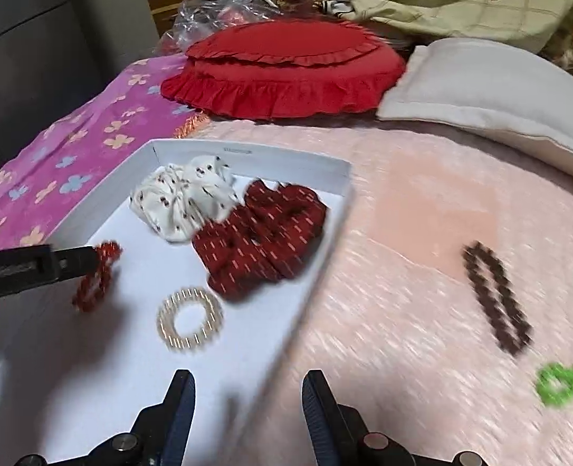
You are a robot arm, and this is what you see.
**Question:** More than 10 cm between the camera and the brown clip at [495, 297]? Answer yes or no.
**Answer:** yes

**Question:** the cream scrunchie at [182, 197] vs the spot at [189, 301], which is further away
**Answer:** The cream scrunchie at [182, 197], it's more distant.

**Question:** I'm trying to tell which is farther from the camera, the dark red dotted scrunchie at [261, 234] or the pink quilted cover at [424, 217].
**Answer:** The pink quilted cover is the more distant one.

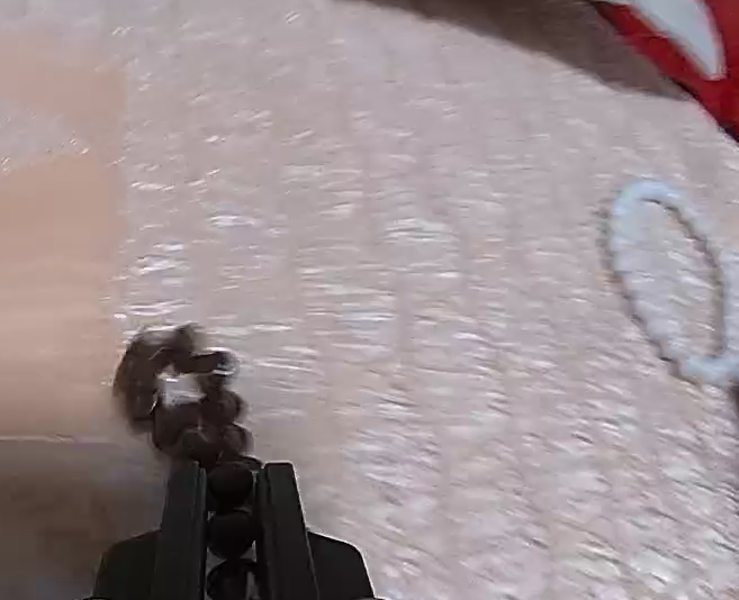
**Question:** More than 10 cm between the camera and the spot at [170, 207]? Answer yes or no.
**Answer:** yes

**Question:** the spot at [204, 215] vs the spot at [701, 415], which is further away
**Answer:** The spot at [701, 415], it's more distant.

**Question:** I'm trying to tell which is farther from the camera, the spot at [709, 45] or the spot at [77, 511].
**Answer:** The spot at [709, 45] is the more distant one.

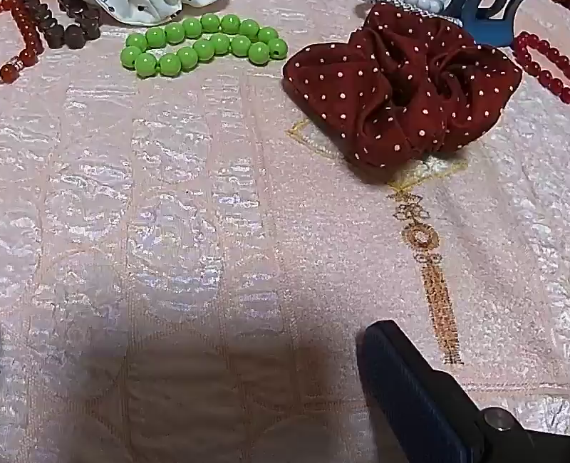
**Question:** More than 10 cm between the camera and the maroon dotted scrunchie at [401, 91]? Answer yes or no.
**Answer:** yes

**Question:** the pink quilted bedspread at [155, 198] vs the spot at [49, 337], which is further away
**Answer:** The pink quilted bedspread at [155, 198], it's more distant.

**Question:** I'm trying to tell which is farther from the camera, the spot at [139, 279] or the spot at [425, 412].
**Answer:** The spot at [139, 279] is the more distant one.

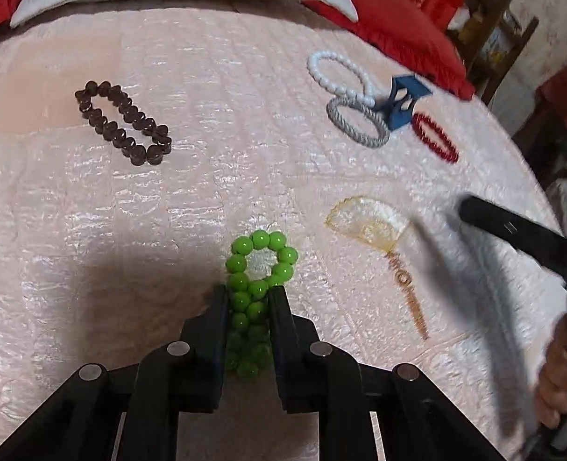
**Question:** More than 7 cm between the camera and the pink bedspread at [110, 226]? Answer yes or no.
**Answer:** yes

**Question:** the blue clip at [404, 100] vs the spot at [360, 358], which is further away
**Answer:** The blue clip at [404, 100], it's more distant.

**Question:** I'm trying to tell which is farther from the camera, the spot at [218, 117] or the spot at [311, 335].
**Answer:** The spot at [218, 117] is the more distant one.

